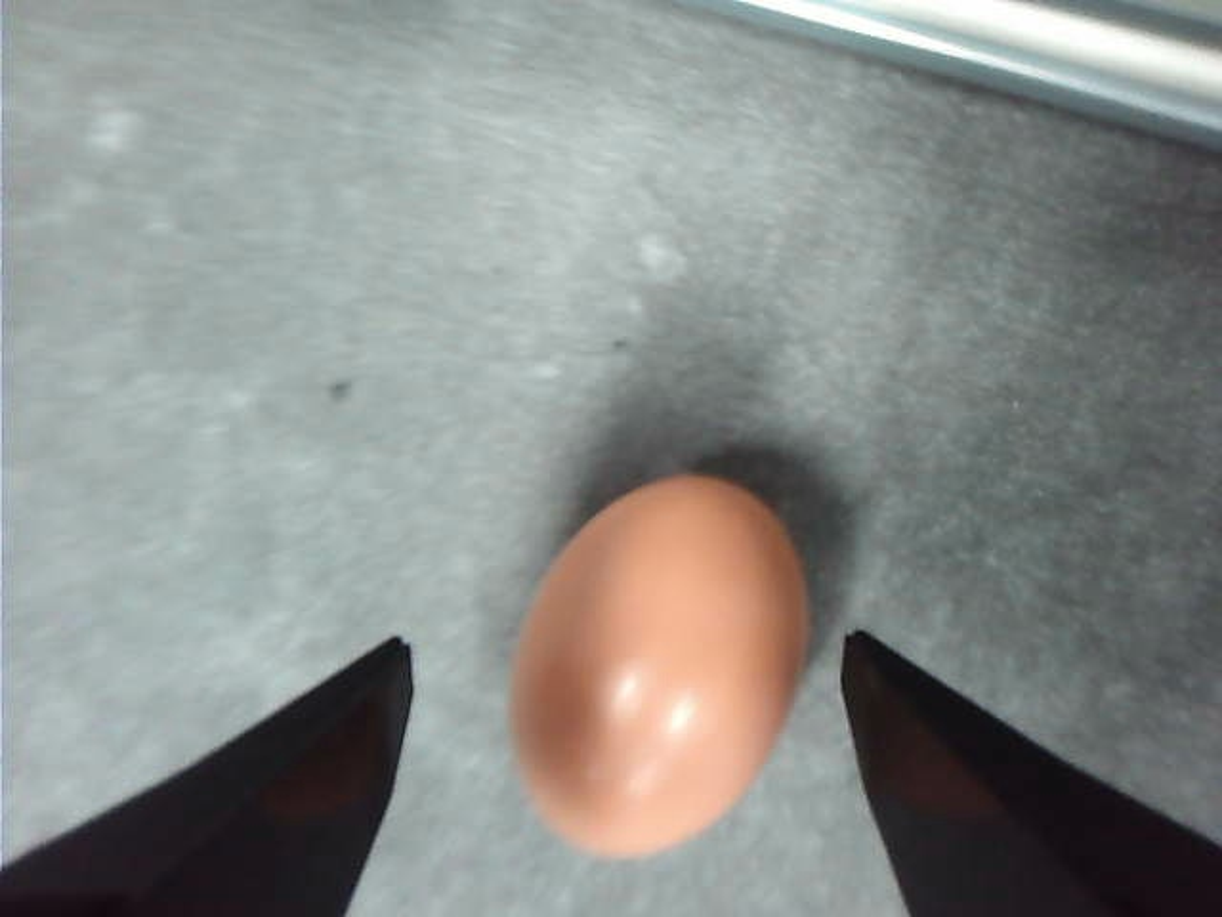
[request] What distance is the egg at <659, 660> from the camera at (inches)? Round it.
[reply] 5 in
